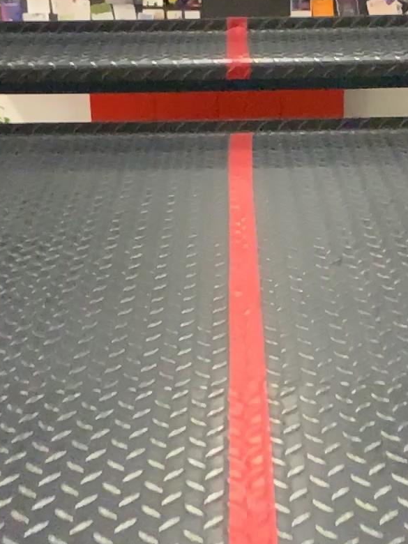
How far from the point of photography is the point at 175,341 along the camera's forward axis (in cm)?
149

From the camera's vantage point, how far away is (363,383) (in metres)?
1.36

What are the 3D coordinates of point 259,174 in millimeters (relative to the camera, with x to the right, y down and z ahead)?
(106, -188, 2129)

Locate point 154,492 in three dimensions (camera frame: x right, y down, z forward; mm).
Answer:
(-51, 228, 1166)

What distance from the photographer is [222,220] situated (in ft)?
6.24

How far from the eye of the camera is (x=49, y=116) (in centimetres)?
248

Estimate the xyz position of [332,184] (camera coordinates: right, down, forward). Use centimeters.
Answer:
(24, -16, 205)

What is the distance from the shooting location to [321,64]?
2.48 m

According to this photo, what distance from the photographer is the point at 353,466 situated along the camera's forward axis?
47.0 inches

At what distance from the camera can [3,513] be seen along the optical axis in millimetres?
1143

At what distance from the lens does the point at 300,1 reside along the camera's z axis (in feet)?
8.74

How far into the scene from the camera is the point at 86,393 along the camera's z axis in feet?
4.47
